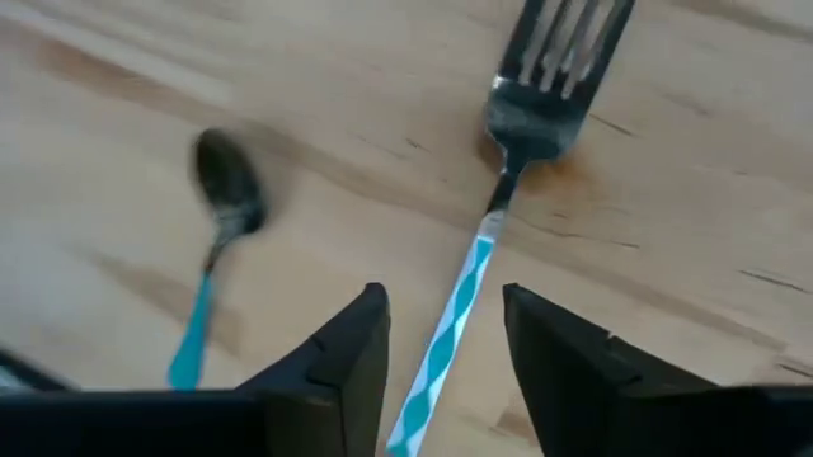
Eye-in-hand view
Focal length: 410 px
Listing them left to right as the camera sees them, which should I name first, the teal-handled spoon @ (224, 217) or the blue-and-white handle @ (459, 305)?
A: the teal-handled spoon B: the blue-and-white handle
A
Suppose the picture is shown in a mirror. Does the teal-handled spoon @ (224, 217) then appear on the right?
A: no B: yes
B
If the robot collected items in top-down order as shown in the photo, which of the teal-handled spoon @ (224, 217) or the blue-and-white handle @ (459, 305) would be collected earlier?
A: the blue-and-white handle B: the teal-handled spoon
B
